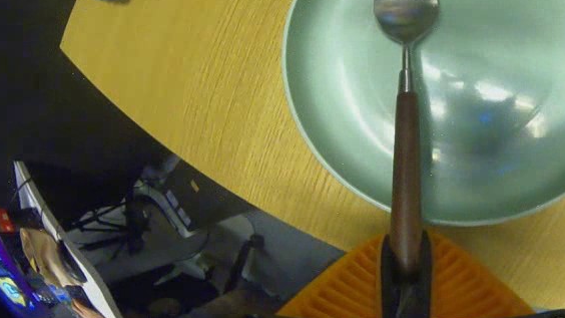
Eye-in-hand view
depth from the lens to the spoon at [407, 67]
6.3 inches
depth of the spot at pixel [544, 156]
5.4 inches
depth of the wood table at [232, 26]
9.9 inches
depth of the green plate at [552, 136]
5.3 inches
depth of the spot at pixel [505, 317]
2.7 inches
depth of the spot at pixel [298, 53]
7.7 inches
